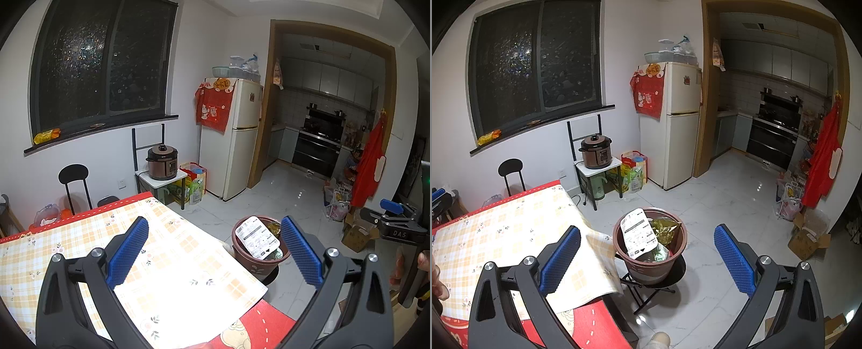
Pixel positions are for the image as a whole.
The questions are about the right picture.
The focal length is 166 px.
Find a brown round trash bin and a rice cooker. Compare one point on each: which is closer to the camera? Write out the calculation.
Brown round trash bin: pixel (647, 268), depth ≈ 48.4 cm
Rice cooker: pixel (596, 151), depth ≈ 136.1 cm
Depths: 48.4 < 136.1
Closer: brown round trash bin
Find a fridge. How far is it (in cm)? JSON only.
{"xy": [674, 121], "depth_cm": 147.3}
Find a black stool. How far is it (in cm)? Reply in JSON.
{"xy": [511, 168], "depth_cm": 98.1}
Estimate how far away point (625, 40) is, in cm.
133.3
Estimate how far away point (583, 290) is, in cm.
32.7
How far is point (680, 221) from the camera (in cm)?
59.9
